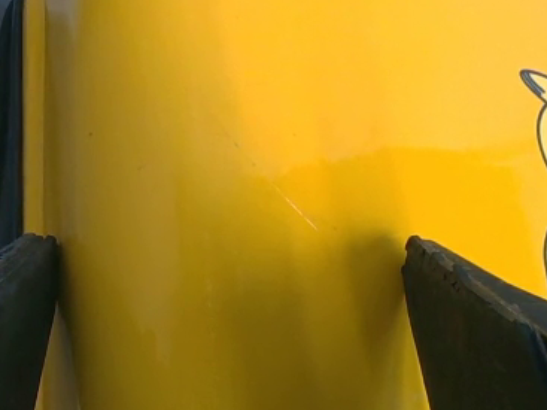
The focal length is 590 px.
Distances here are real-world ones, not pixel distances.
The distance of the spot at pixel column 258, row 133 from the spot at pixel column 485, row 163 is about 2.9 inches.
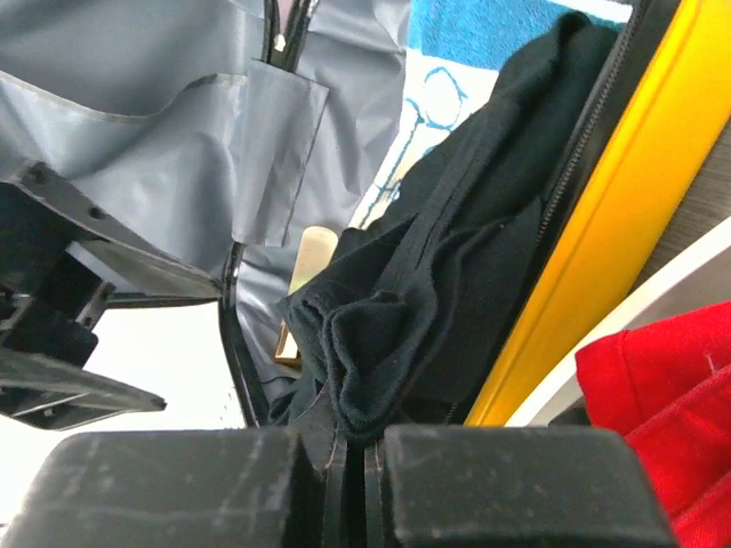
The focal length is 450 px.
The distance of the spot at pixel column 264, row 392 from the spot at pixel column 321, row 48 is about 12.1 inches.
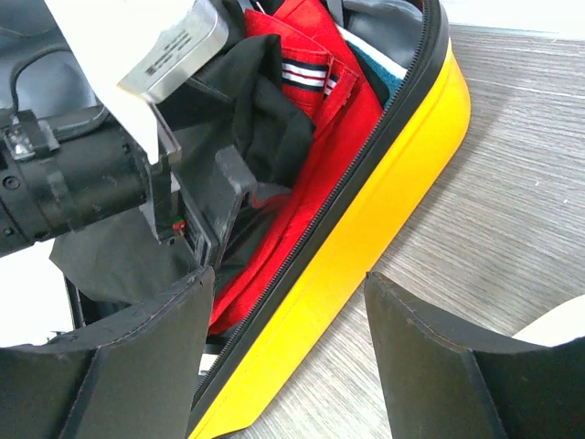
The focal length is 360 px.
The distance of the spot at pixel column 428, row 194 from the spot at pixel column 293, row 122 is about 4.9 inches.
